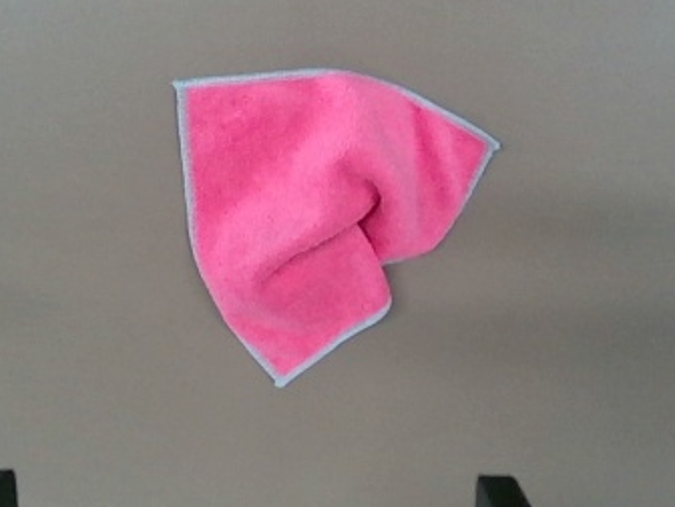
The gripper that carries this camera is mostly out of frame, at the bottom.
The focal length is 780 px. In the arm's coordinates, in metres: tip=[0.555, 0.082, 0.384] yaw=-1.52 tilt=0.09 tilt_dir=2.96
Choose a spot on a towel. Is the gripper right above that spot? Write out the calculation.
Towel: pixel (326, 176)
Going straight down, the gripper lands at: (296, 185)
Gap right in the picture ≈ 0.020 m
Gap up in the picture ≈ 0.007 m
Picture right, in the arm's axes = (cos(yaw), sin(yaw)) = (cos(-1.52), sin(-1.52)) = (0.051, -0.999)
Picture up, in the arm's axes = (-sin(yaw), cos(yaw)) = (0.999, 0.051)
Move = gap right × picture right + gap up × picture up = 0.020 × (0.051, -0.999) + 0.007 × (0.999, 0.051) = (0.008, -0.020) m
New position = tip + move = (0.555, 0.082) + (0.008, -0.020) = (0.563, 0.062) m
Distance to move = √(0.008² + (-0.020)²) = 0.022 m
Lined up (within 0.02 m)? 0.022 ≥ 0.02, so no
